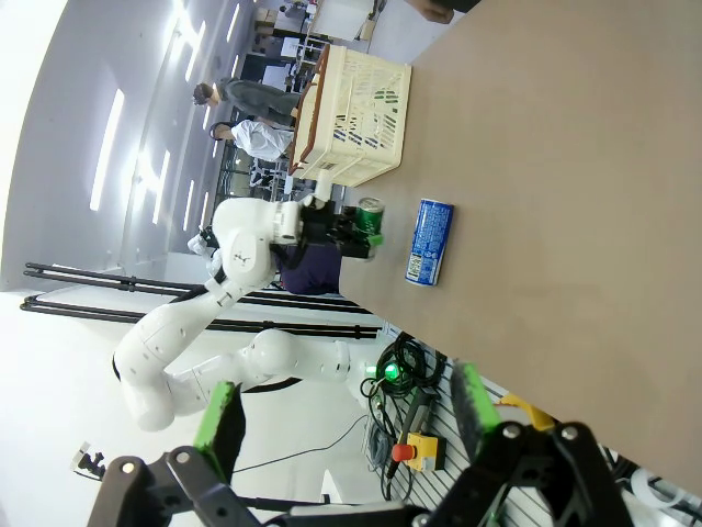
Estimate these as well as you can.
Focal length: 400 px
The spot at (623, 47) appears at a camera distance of 28 cm.
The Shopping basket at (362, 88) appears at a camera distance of 79 cm.
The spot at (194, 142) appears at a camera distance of 432 cm.
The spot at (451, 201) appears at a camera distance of 61 cm.
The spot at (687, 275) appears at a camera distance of 22 cm.
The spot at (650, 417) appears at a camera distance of 23 cm.
